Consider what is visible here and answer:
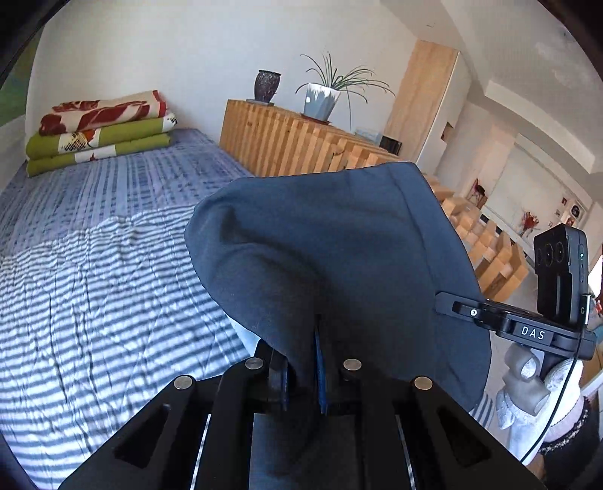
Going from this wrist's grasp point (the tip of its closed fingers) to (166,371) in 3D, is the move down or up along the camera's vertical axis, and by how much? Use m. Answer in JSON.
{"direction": "down", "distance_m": 0.128}

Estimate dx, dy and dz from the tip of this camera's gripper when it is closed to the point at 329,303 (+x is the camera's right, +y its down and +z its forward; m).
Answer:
(0.017, -0.003, 0.018)

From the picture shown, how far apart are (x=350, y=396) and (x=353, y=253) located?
114 mm

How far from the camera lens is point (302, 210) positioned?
0.165 metres

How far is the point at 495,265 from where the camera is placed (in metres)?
0.354

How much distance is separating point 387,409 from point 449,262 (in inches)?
6.12

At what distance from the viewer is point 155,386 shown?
23.3 centimetres

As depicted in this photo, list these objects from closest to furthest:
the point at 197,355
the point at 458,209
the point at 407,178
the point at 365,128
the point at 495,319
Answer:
the point at 495,319 → the point at 407,178 → the point at 197,355 → the point at 458,209 → the point at 365,128

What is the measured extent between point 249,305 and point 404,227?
14.4 centimetres

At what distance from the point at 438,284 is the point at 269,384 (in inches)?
6.36

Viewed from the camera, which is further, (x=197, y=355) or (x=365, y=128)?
(x=365, y=128)

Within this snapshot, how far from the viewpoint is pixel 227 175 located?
2.659ft

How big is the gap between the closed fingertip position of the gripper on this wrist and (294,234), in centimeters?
5.8

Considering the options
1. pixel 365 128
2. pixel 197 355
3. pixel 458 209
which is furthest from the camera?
pixel 365 128

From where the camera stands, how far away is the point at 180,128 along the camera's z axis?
124.5 centimetres

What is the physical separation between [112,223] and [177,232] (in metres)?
0.190

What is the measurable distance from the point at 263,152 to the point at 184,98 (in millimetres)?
925

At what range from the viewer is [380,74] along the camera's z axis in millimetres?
1787

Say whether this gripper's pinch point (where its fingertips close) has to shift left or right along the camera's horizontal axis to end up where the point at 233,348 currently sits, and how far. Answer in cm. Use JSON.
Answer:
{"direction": "left", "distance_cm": 10.7}

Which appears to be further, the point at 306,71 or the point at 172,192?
the point at 306,71

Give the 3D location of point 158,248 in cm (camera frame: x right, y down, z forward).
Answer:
(-30.7, -1.5, 42.4)

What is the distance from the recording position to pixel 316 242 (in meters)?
0.163

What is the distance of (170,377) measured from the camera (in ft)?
0.829

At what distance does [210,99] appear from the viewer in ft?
4.016

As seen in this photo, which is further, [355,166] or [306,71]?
[306,71]

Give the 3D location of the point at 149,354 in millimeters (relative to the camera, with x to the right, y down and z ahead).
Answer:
(-226, 145, 264)

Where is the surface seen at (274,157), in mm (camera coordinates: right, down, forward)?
(-106, -360, 794)
